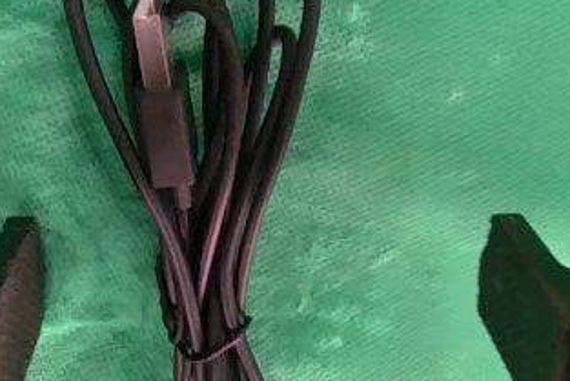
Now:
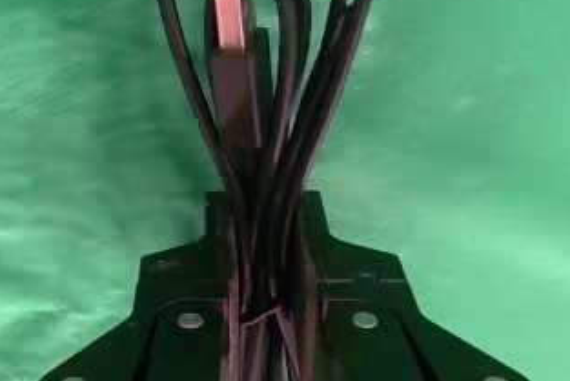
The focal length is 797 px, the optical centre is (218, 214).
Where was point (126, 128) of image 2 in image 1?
[90, 127]
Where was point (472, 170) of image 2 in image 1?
[464, 168]
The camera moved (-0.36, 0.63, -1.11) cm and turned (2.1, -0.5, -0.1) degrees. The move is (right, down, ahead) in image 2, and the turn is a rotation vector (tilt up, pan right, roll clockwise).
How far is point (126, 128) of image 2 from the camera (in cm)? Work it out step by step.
In image 1: (90, 127)
Lens distortion: small
Without the rotation = (90, 127) rotated by (-2.1, 0.5, 0.1) degrees = (98, 156)
Shift in x = 98 - 126 = -28 px
Pixels from centre = 98 - 218 = -120 px
Depth = (focal length · move right - pixels from centre · move ahead) / shift = (797 · (-0.36) - (-120) · (-1.11)) / (-28) = (-286.92 - 133.2) / (-28) = -420.12 / (-28) = 15.0 cm
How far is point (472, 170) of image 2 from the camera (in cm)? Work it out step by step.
In image 1: (464, 168)
Lens distortion: small
Without the rotation = (464, 168) rotated by (-2.1, 0.5, 0.1) degrees = (471, 198)
Shift in y = 198 - 170 = 28 px
Pixels from centre = 198 - 214 = -16 px
Depth = (focal length · move down - pixels from centre · move ahead) / shift = (797 · 0.63 - (-16) · (-1.11)) / 28 = (502.11 - 17.76) / 28 = 484.35 / 28 = 17.3 cm
